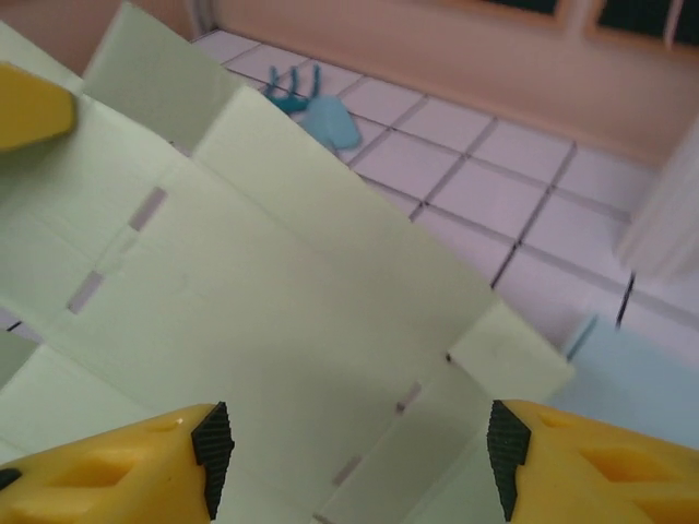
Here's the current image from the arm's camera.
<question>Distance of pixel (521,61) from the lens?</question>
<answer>524 millimetres</answer>
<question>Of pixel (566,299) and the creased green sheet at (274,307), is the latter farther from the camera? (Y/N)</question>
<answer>N</answer>
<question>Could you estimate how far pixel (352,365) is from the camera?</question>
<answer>173 millimetres</answer>
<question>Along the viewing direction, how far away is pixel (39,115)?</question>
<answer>156 millimetres</answer>
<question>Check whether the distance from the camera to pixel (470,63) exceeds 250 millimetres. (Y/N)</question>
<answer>Y</answer>
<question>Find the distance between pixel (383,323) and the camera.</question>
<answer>170 millimetres</answer>
